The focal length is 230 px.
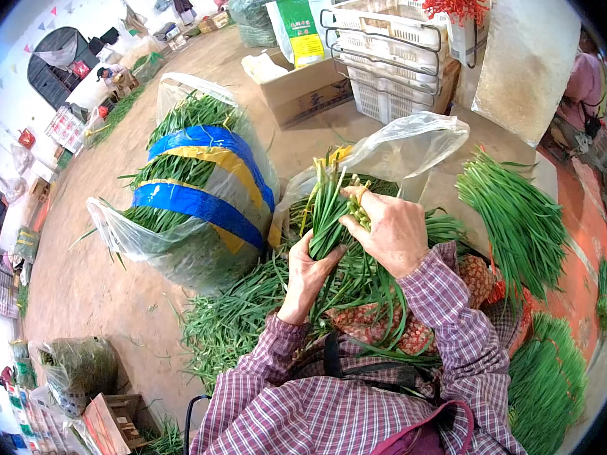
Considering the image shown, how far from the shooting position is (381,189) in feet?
2.952

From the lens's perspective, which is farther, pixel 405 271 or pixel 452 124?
pixel 452 124

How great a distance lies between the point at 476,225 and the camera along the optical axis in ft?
1.371

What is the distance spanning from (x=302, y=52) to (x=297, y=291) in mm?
1176

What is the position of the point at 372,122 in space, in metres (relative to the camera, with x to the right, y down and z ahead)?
(0.362, -0.546, 1.093)

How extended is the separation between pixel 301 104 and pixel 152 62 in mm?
3725

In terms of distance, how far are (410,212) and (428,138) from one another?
0.458m

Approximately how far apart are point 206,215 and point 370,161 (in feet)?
1.997

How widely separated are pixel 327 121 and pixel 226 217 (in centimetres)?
85.4

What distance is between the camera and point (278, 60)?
1.028 meters

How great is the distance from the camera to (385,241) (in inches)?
9.64

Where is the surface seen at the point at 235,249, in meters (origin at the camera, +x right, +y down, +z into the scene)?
(-0.188, 0.061, 0.626)

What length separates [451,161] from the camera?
1.578ft

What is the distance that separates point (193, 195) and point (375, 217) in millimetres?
397

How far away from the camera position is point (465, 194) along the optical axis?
1.385 ft

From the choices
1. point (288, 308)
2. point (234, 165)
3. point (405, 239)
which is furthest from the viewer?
point (234, 165)

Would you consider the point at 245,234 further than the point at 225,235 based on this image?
Yes

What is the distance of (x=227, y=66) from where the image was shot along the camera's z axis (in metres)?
1.849

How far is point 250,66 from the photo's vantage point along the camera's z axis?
91.6cm

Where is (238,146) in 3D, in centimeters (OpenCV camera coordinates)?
(-16.0, -20.3, 54.1)

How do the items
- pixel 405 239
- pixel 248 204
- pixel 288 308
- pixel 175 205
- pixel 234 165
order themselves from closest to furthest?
pixel 405 239, pixel 288 308, pixel 175 205, pixel 234 165, pixel 248 204

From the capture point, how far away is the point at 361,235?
0.277 meters

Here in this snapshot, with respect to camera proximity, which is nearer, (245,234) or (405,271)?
(405,271)
